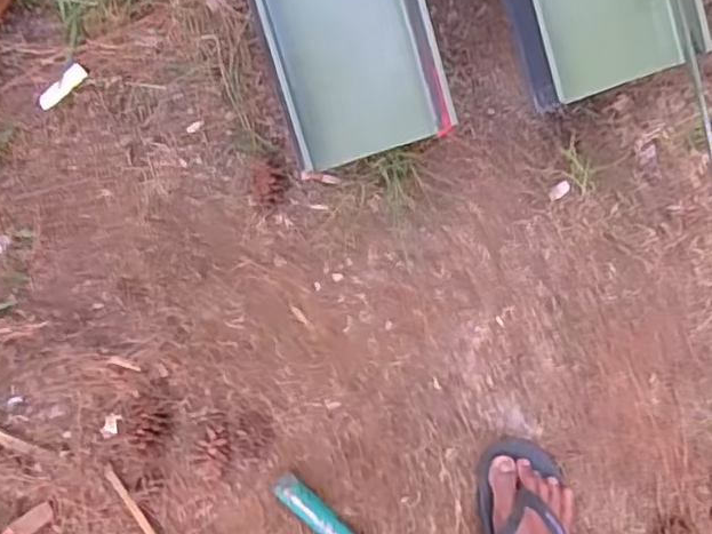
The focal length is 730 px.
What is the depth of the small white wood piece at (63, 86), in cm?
80.4
